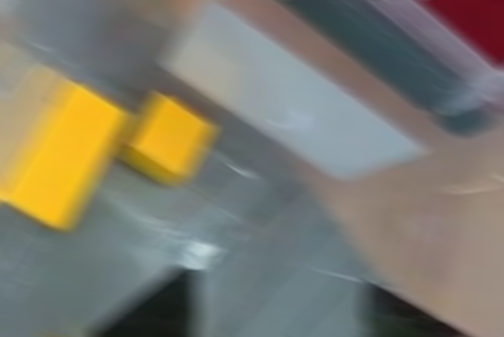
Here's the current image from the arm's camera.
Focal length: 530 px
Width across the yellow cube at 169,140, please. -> 0.031 metres.
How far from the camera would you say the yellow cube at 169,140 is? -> 0.251 metres.
